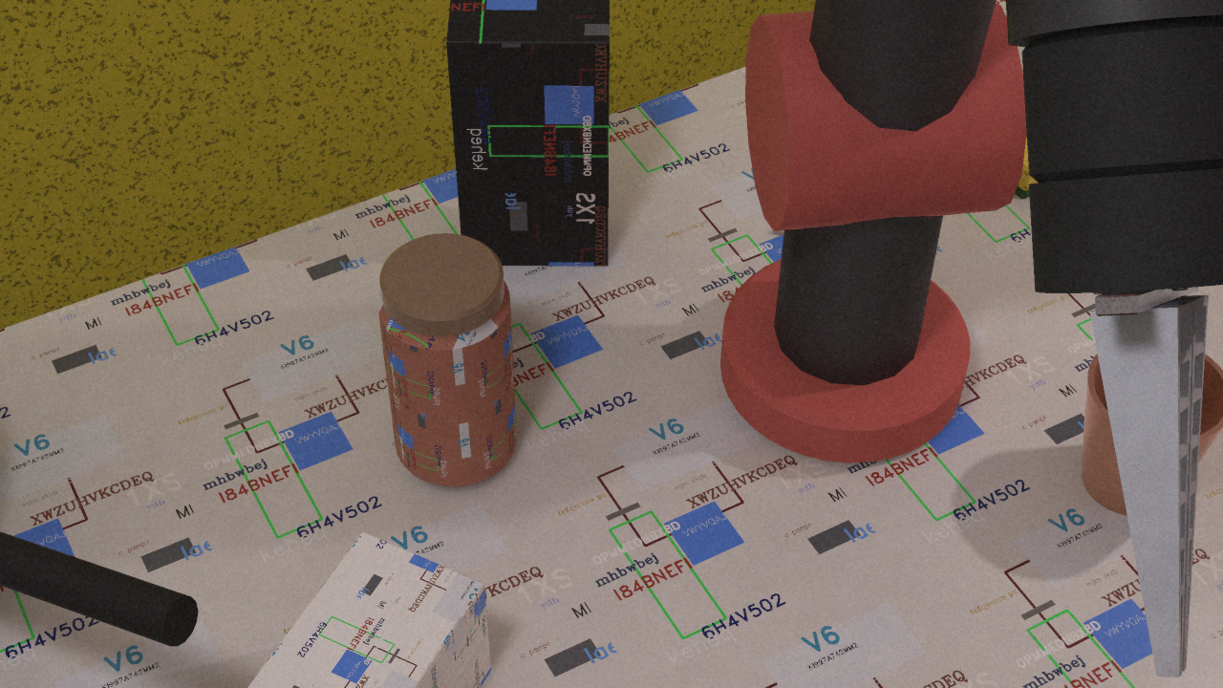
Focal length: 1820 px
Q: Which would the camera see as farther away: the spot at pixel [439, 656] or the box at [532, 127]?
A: the box at [532, 127]
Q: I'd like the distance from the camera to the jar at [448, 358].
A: 89.8 centimeters
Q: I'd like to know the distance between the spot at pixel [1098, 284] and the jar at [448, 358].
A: 40.9 centimeters
